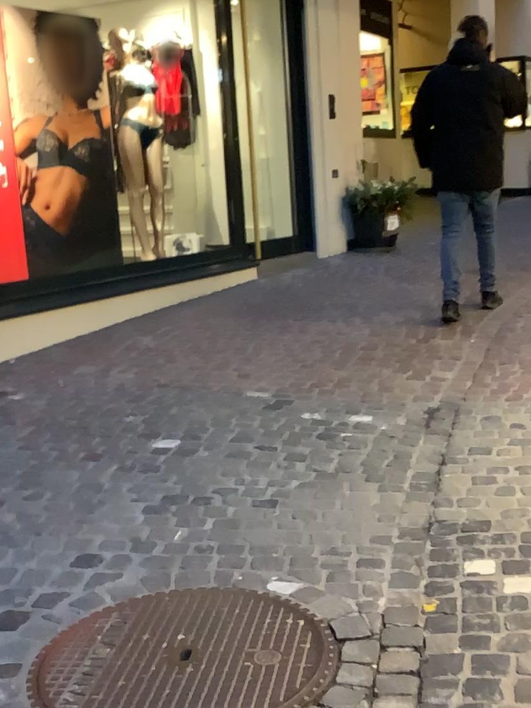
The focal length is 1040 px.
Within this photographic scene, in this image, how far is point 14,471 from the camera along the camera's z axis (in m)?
3.85

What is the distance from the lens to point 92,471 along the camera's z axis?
151 inches

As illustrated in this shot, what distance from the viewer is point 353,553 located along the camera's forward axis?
304 cm

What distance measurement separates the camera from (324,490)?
11.6ft

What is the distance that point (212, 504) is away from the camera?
11.4ft

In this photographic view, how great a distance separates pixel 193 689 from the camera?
238 cm

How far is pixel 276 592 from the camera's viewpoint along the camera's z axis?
2.83 m

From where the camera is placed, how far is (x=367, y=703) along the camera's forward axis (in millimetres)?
2285

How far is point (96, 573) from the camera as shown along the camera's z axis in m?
3.00
